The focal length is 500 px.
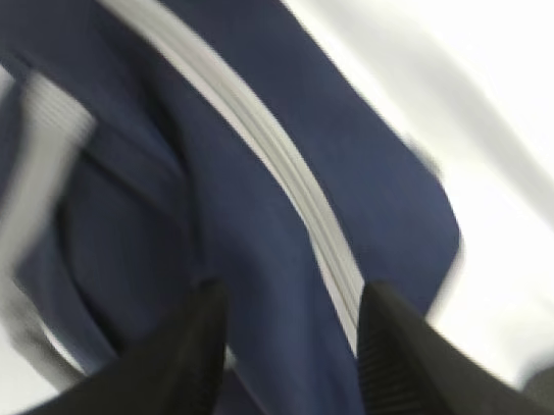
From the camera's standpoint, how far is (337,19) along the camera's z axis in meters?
0.449

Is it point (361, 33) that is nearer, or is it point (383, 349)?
point (383, 349)

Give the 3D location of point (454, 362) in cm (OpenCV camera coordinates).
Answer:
(2.9, 2.5, 8.2)

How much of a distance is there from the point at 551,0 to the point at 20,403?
62.5 centimetres

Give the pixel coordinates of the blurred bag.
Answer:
(257,171)

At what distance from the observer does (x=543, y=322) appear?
0.435 m

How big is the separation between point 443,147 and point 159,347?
0.423 meters

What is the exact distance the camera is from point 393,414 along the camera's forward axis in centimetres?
9.2

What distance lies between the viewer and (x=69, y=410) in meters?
0.065

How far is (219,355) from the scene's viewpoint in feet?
0.362

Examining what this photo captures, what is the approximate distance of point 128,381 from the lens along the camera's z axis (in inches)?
2.92

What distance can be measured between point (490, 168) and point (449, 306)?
0.460 ft

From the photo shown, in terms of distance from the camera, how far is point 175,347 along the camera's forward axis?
0.085m

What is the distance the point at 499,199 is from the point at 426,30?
0.178 metres

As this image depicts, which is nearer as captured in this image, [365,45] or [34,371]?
[34,371]

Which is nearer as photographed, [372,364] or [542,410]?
[542,410]

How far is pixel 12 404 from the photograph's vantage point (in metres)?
0.315

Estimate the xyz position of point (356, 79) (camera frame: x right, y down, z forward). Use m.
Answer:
(0.071, -0.115, 0.446)
